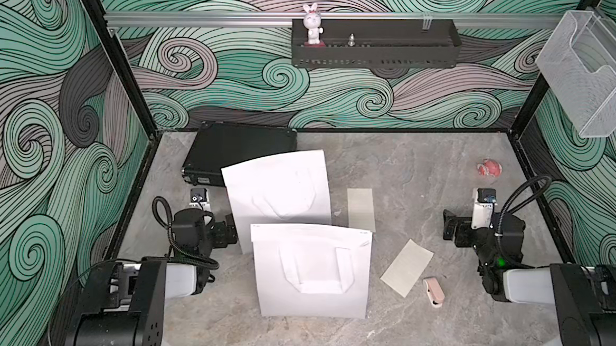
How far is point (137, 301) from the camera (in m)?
0.475
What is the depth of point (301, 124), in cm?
126.1
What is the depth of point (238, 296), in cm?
88.9
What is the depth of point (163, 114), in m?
1.235
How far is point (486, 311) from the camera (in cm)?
86.7
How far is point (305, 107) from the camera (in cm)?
120.4
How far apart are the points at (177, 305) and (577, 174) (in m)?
1.052
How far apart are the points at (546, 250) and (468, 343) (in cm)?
33.0
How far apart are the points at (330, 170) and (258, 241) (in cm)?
44.7
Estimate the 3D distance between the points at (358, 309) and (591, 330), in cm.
45.2
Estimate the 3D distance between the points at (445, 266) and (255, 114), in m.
0.714
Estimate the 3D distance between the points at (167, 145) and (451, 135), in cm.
89.9
